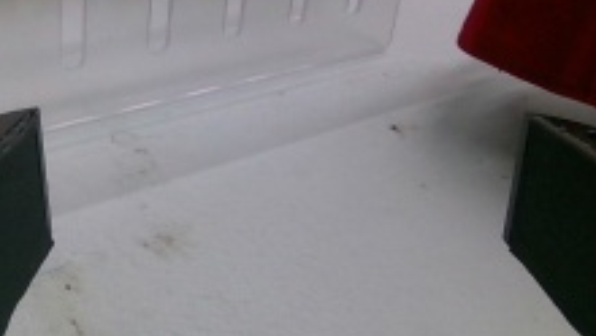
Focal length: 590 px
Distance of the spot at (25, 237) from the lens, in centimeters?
roughly 8.8 centimeters
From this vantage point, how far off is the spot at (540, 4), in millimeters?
roughly 263 millimeters
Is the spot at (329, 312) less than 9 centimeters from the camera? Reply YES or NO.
NO
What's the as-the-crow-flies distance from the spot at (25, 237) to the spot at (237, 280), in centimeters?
roughly 10.2 centimeters
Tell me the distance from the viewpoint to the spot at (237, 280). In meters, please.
roughly 0.185 meters
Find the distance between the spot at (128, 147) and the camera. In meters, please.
roughly 0.236 meters
